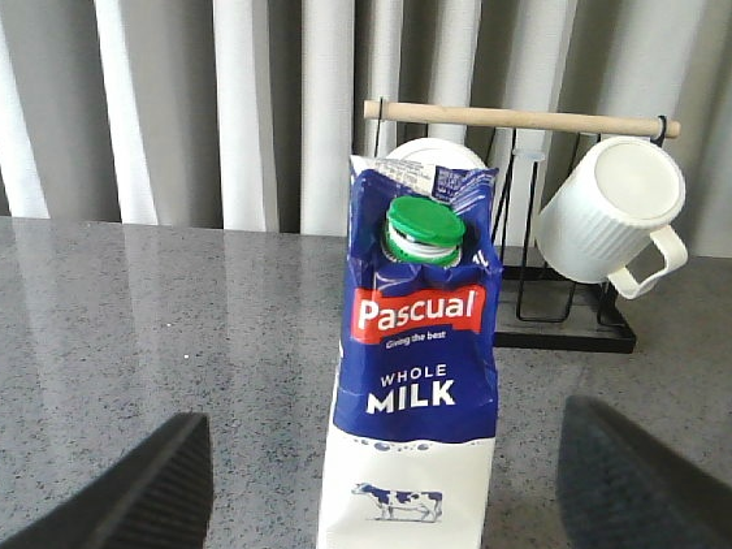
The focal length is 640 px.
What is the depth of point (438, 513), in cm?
27.6
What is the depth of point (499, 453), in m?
0.41
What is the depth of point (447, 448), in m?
0.26
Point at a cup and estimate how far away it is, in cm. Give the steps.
Position in the image: (615, 207)
Endpoints: (578, 281), (672, 160)
Apparent size = √((672 − 578)² + (281 − 160)²) = 153 px
Physical size ≈ 11.5 cm
Distance = focal length × physical size ÷ apparent size = 640 × 11.5 ÷ 153 = 48.1 cm
